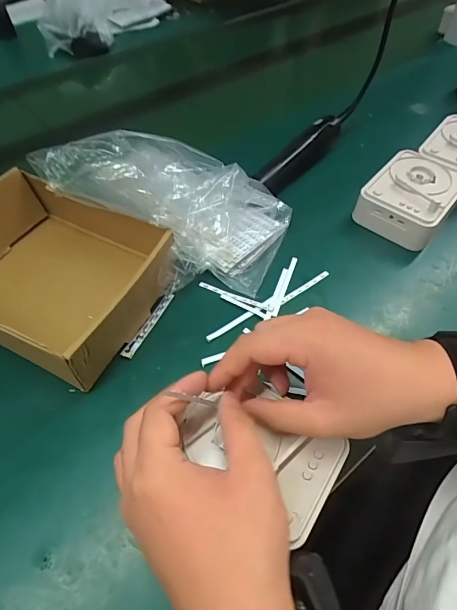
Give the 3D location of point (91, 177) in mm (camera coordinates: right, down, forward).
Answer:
(-143, -132, 409)

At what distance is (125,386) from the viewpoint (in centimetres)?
37.7

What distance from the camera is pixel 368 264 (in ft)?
1.576

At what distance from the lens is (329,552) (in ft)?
1.144

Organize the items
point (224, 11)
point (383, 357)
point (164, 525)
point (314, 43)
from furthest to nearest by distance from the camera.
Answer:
point (224, 11) > point (314, 43) > point (383, 357) > point (164, 525)

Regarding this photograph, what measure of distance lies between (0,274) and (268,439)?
0.345 meters

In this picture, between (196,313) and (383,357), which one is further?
(196,313)

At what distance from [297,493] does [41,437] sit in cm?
22.4

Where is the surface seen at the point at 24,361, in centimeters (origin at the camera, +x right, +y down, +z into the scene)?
(-20.2, 5.6, 38.9)

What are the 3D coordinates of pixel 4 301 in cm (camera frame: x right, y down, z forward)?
(-24.0, -0.3, 42.2)

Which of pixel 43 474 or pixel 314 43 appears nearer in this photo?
pixel 43 474

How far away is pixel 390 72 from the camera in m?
0.697

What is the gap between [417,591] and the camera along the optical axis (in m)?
0.301

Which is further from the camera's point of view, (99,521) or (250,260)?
(250,260)

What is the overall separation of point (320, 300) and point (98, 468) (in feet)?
0.907

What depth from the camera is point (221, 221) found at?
447 millimetres

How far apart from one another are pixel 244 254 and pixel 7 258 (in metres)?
0.275

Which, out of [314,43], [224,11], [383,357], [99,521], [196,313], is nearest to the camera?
[383,357]

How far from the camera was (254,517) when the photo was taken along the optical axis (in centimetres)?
21.1

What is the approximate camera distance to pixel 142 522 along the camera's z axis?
0.705 ft

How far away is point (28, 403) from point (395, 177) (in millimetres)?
480

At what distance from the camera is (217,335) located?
40.7 cm
